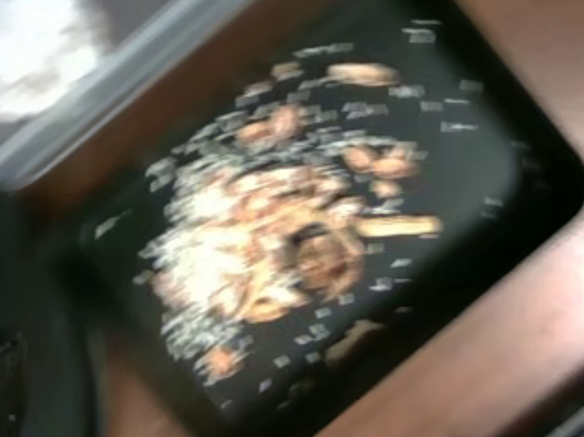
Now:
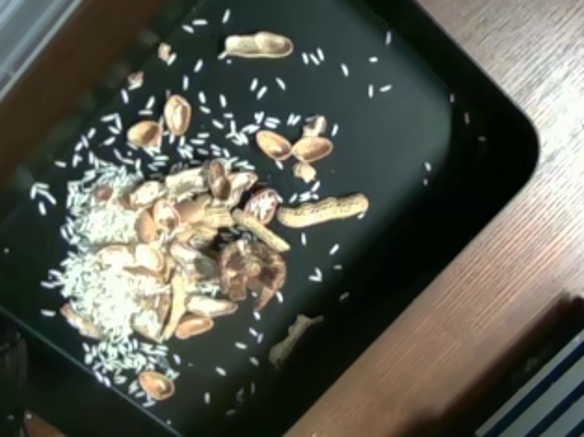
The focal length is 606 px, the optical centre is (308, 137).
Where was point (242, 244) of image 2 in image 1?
[318, 242]
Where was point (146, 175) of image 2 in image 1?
[246, 169]
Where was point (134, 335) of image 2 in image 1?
[210, 312]
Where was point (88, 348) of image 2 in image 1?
[166, 319]
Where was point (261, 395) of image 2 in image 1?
[311, 392]
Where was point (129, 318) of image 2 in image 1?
[208, 295]
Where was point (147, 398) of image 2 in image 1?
[208, 377]
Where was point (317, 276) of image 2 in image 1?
[379, 286]
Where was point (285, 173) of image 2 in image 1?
[361, 187]
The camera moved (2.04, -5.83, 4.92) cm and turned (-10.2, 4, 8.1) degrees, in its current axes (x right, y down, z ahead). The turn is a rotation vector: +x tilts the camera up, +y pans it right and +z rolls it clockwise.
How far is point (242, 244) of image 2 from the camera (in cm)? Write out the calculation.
Same point in image 1: (318, 242)
Lens distortion: small
With the camera's turn undone = (318, 242) rotated by (10.2, -4, -8.1) degrees = (283, 134)
Shift in y = 134 - 244 = -110 px
Pixels from centre = 134 - 137 = -3 px
Depth = (focal length * move down - pixels from centre * move ahead) / shift = (606 * (-5.83) - (-3) * 4.92) / (-110) = (-3532.98 - (-14.76)) / (-110) = -3518.22 / (-110) = 32.0 cm
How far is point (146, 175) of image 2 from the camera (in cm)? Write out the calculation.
Same point in image 1: (246, 169)
Lens distortion: small
With the camera's turn undone = (246, 169) rotated by (10.2, -4, -8.1) degrees = (200, 72)
Shift in y = 72 - 175 = -103 px
Pixels from centre = 72 - 137 = -65 px
Depth = (focal length * move down - pixels from centre * move ahead) / shift = (606 * (-5.83) - (-65) * 4.92) / (-103) = (-3532.98 - (-319.8)) / (-103) = -3213.18 / (-103) = 31.2 cm
